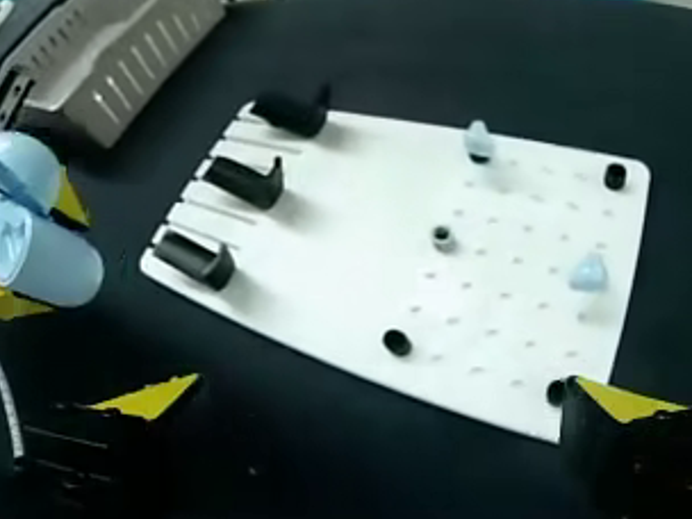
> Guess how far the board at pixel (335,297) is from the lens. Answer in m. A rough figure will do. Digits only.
0.26
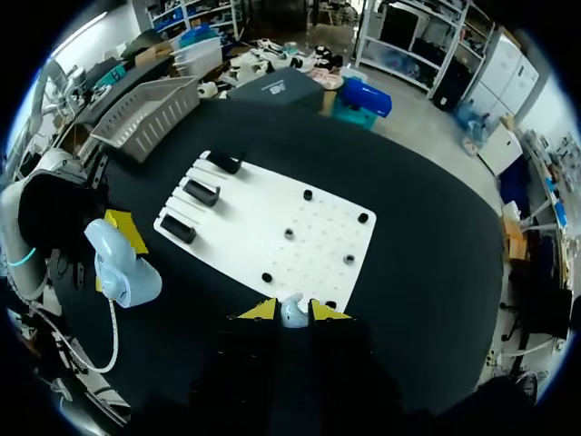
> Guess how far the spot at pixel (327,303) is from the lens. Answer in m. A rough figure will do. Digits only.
0.21
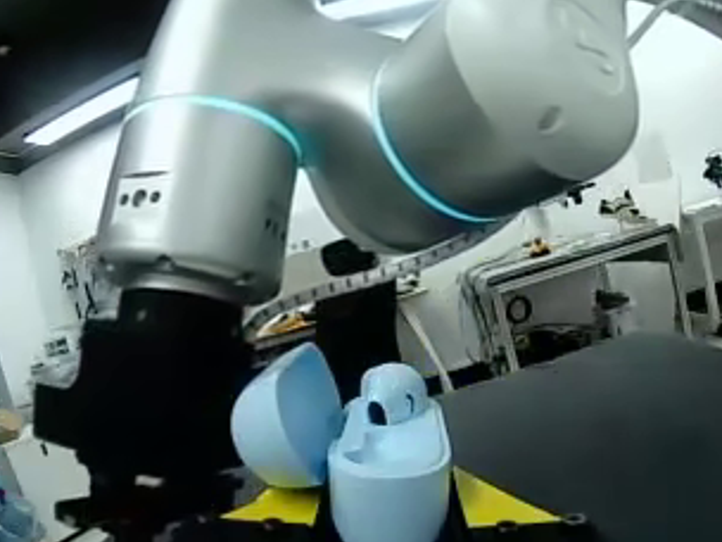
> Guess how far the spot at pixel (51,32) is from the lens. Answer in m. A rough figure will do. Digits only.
2.84
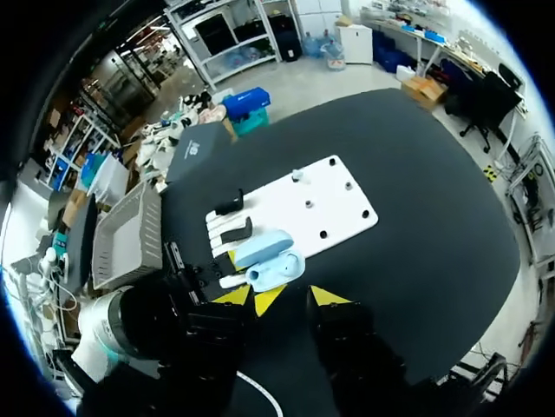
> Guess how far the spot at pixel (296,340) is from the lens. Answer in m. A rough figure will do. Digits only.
0.25
